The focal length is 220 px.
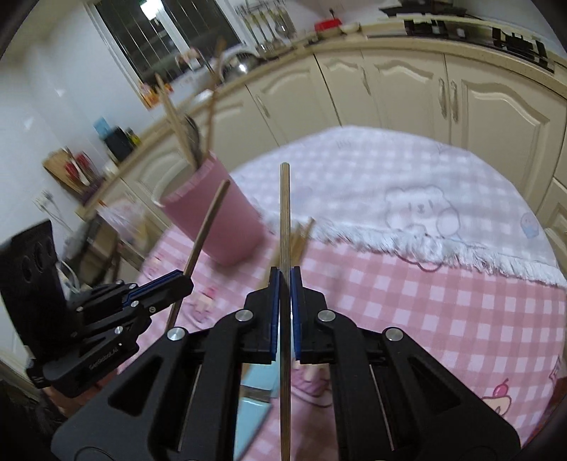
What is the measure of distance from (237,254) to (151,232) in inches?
49.19

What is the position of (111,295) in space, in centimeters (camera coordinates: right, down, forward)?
(-14.5, 6.4, 13.1)

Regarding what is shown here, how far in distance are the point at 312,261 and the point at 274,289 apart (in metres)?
0.11

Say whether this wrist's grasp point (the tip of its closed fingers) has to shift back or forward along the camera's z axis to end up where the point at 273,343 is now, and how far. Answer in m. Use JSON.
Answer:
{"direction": "back", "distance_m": 0.061}

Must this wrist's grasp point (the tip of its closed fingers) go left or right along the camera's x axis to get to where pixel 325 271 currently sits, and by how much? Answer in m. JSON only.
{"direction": "right", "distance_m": 0.035}

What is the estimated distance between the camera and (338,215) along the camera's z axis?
0.22 metres

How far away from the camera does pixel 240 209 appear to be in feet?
0.73

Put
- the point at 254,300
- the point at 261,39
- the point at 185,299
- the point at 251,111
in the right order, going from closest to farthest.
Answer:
the point at 254,300, the point at 185,299, the point at 251,111, the point at 261,39

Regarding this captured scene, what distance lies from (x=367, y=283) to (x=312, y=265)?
2.19 inches

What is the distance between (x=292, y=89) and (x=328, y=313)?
1228 mm

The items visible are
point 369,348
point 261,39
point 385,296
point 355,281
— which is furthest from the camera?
point 261,39

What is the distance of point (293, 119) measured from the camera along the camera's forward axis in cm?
116.9

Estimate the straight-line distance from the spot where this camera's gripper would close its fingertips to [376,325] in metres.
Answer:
0.08

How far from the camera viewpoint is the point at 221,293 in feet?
0.73

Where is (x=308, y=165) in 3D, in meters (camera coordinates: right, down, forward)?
(0.032, -0.075, 0.306)

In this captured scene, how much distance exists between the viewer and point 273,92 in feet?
3.38

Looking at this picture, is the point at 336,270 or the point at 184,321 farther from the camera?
the point at 184,321

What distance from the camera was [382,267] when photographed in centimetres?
17.0

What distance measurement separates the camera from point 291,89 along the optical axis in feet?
3.46

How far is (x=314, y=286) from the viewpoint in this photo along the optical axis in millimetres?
186

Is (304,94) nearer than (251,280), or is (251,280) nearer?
(251,280)

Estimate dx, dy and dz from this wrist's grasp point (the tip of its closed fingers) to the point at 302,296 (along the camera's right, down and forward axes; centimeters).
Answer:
(0.6, -0.2, -3.7)

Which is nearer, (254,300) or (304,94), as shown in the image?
(254,300)

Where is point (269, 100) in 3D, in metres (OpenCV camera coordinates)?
(-0.088, -0.632, 1.051)

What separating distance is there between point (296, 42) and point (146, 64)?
1.14 metres

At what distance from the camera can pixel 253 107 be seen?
1048 millimetres

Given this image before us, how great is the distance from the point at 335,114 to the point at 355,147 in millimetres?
1117
